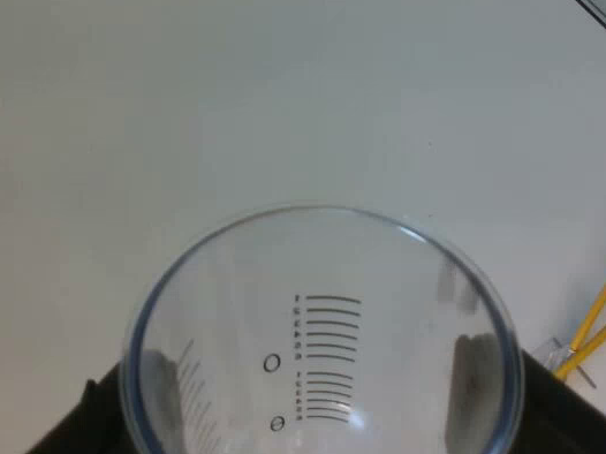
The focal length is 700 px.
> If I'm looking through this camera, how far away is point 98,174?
I'd estimate 66.8 cm.
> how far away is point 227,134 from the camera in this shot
I'd estimate 70.9 cm.
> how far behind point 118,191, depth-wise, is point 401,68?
Estimated 12.2 cm.
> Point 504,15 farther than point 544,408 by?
About 73.3 cm.
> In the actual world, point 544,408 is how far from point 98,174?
Somewhere around 62.4 cm.
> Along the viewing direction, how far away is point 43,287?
The camera is 63.5 cm from point 43,287.
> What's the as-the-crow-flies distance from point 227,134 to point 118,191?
It comes to 12.4 cm.
